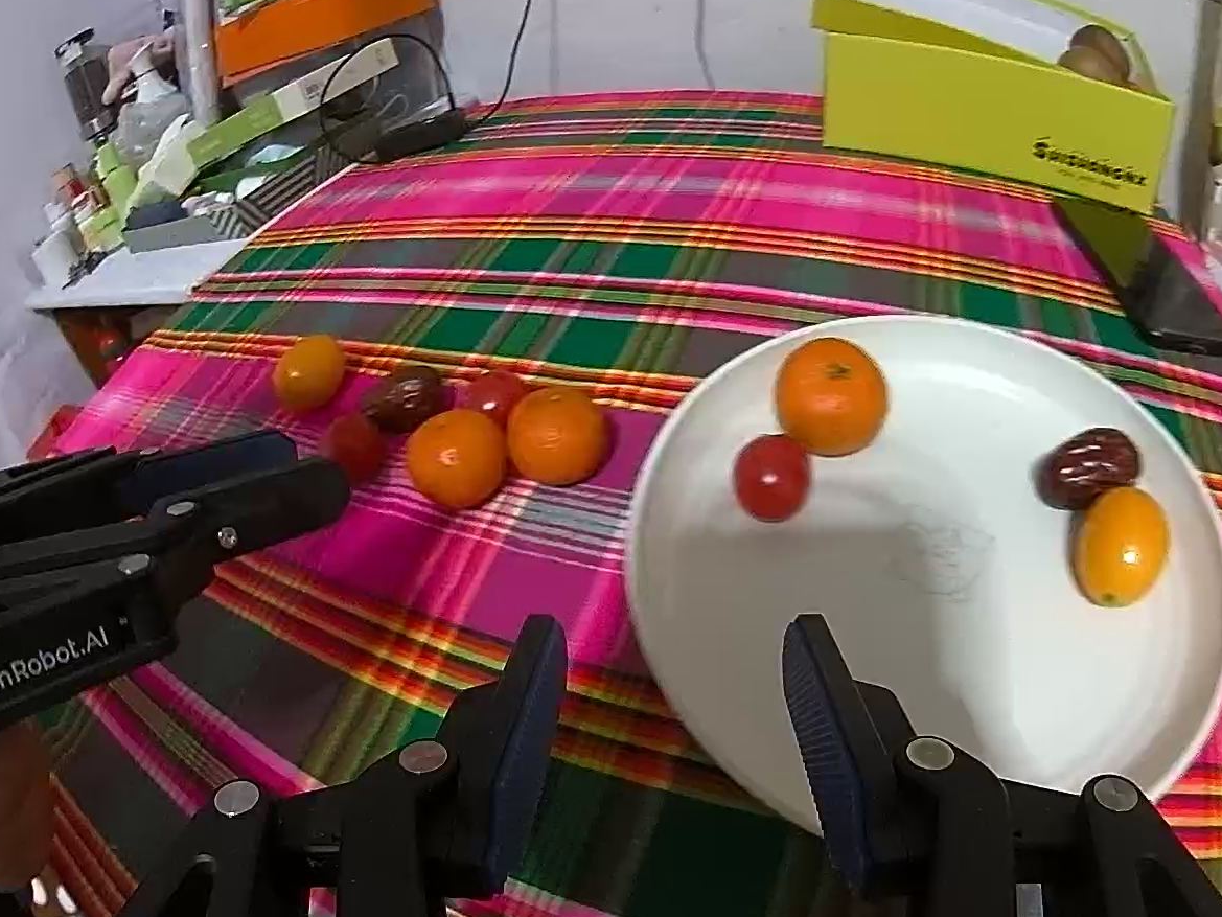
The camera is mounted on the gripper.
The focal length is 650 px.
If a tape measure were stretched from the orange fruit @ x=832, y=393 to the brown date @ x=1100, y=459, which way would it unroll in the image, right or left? Right
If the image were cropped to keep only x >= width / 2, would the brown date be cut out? No
